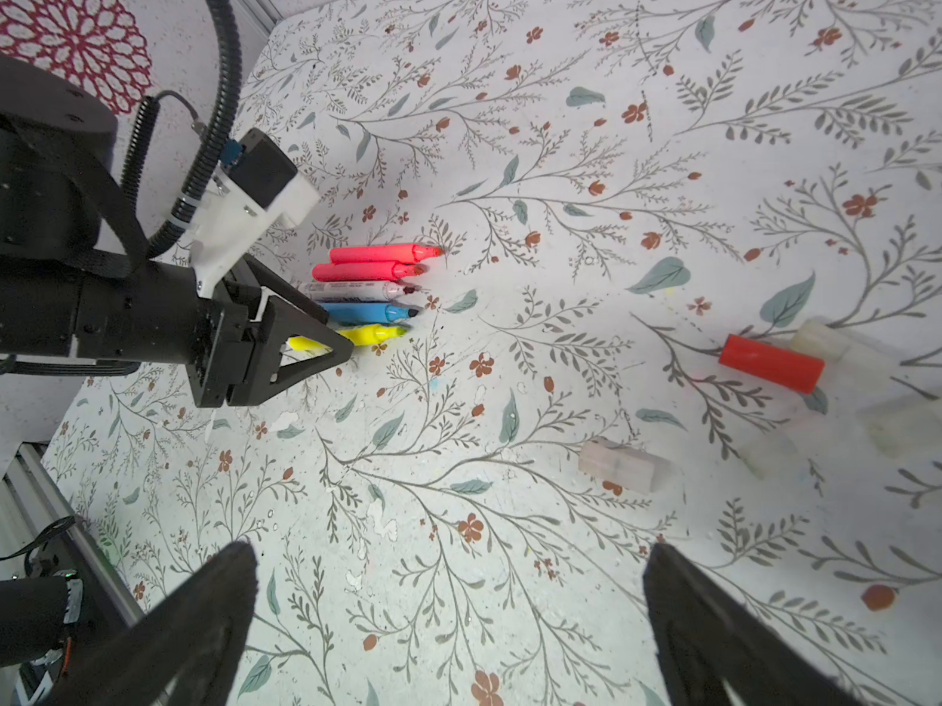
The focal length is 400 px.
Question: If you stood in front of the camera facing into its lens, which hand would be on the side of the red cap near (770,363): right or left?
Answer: Left

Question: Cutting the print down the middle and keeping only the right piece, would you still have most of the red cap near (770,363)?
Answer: Yes

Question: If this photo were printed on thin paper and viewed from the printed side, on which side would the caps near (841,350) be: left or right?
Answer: Right

